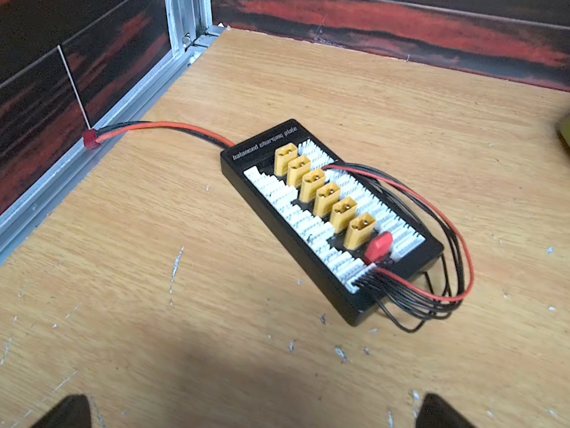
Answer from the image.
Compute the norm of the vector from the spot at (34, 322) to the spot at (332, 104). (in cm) Best guess: 27.6 cm.
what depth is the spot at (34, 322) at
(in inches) I'd estimate 6.6 in.
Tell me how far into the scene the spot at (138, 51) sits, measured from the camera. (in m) Roughly 0.377 m from the viewpoint.
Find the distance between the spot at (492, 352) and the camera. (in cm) Maybe 18.6 cm.
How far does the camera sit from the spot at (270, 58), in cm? Roughly 36.2 cm.
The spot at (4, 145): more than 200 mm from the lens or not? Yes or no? yes
